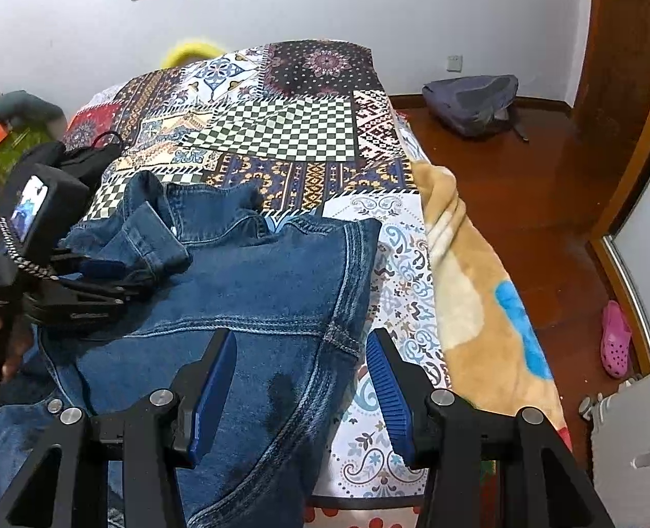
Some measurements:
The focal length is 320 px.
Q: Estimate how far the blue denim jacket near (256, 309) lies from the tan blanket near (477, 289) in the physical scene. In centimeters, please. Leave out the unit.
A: 18.5
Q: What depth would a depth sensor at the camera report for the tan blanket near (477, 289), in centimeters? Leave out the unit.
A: 25.3
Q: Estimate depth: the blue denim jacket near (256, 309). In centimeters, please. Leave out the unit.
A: 19.2
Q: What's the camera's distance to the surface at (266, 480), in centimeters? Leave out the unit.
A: 12.3
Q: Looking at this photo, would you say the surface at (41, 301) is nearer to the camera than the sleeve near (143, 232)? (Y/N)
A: Y
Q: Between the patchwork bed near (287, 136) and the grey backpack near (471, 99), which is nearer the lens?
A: patchwork bed
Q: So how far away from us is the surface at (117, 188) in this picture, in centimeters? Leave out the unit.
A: 37.9
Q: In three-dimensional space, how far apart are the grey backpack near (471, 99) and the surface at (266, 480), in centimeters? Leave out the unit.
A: 141.8
